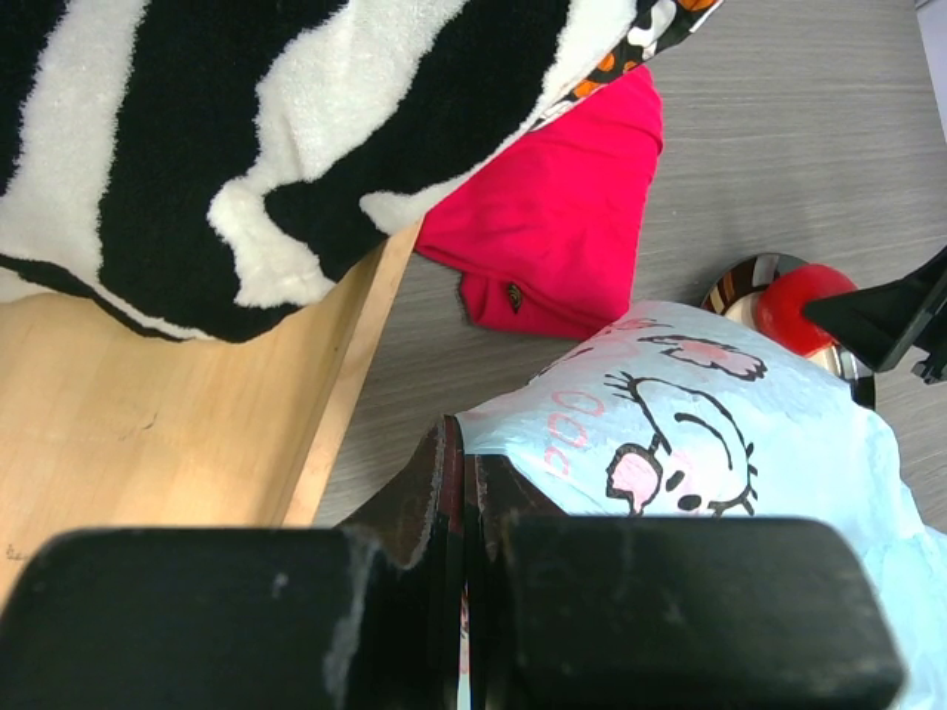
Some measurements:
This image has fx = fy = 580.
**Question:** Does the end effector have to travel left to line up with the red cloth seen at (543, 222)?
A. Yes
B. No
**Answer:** B

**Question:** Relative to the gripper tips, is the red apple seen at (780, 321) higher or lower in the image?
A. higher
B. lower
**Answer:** A

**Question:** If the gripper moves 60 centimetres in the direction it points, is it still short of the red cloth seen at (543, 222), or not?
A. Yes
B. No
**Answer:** B

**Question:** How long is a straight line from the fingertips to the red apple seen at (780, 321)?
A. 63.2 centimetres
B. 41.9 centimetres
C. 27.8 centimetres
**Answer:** B

